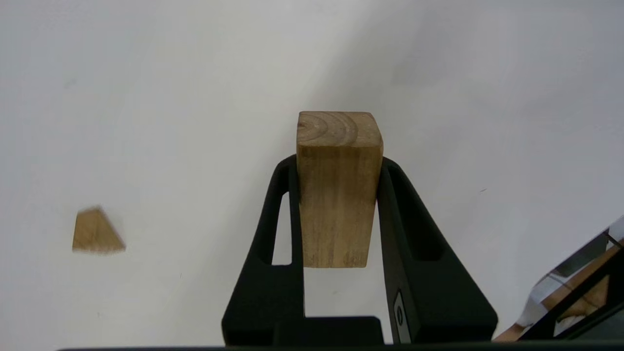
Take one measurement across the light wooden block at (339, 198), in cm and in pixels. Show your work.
Actual size ≈ 6.2 cm
Edges: (339, 111), (339, 267)
Size in pixels = 267 − 111 = 156 px
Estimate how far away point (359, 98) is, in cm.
22.8
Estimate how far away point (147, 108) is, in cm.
24.2
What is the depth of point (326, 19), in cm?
20.8
